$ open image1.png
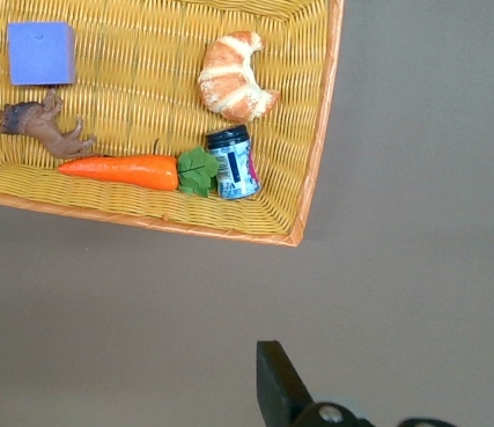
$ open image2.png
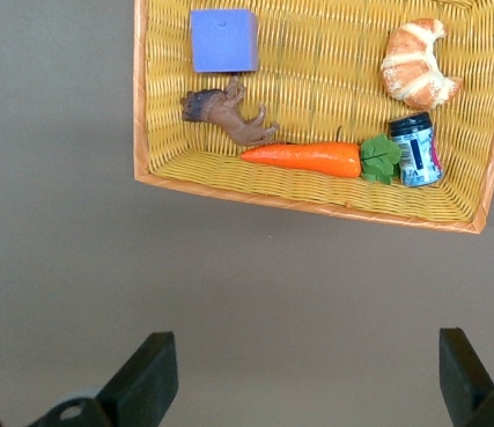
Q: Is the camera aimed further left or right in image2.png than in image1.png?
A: left
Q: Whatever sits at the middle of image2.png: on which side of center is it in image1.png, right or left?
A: left
